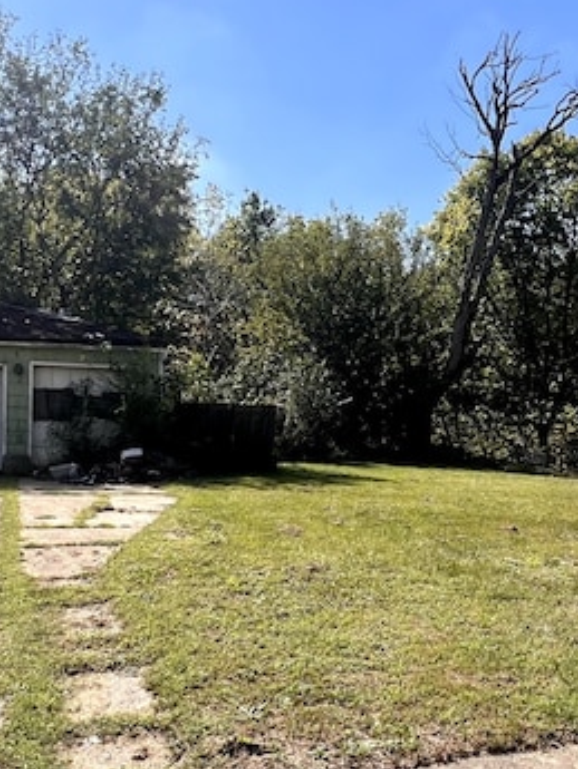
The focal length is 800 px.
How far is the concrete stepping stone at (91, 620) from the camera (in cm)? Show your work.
Edge pixels: (62, 623), (120, 623)
Physical size ≈ 33.4 cm
Size in the image = 120 - 62 = 58 px
Depth = focal length * physical size / size in the image = 800 * 33.4 / 58 = 460.7 cm
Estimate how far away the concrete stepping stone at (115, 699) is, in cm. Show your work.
Edge pixels: (65, 703), (153, 695)
Physical size ≈ 37.7 cm
Size in the image = sqrt((153 - 65)^2 + (703 - 695)^2) = 88 px
Depth = focal length * physical size / size in the image = 800 * 37.7 / 88 = 342.7 cm
